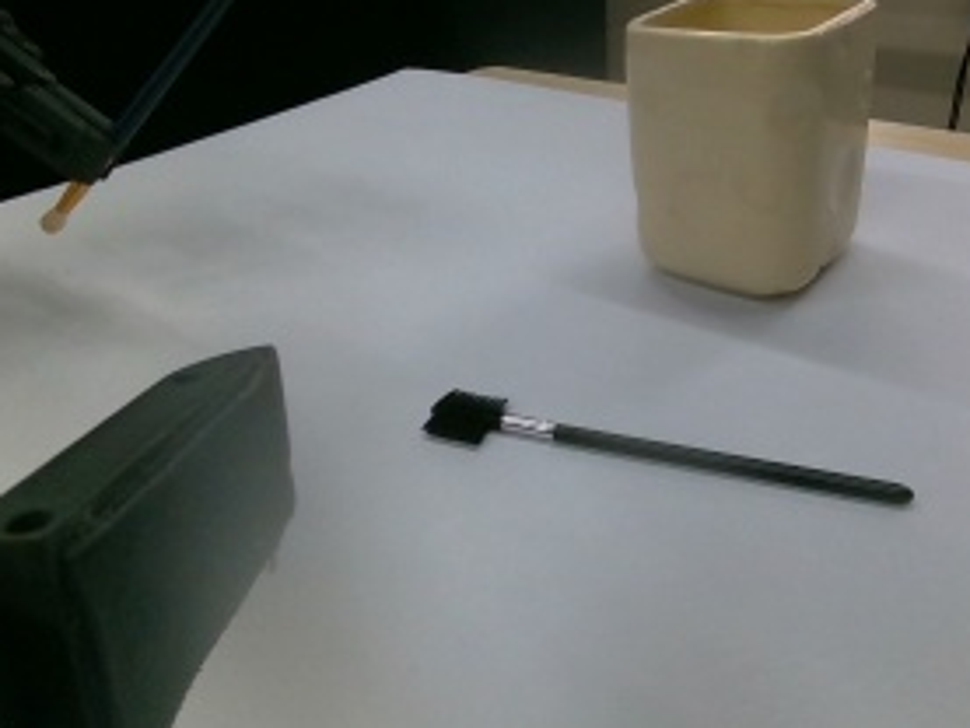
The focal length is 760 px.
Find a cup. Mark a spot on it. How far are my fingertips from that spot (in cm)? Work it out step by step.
Where the fingertips would meet: at (647, 363), depth: about 11.2 cm
Cup: at (747, 141), depth: about 28.1 cm
Ahead = object depth - fingertip depth = 28.1 - 11.2 = 16.9 cm
Right of the fingertips: about 5.1 cm
Down from the fingertips: about -7.2 cm
Total distance = sqrt(ahead^2 + right^2 + down^2) = sqrt(16.9^2 + 5.1^2 + (-7.2)^2) = 19.1 cm
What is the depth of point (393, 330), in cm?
33.2
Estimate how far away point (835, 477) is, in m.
0.23
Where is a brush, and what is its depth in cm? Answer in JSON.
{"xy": [670, 449], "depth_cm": 25.0}
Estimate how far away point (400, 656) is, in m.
0.20
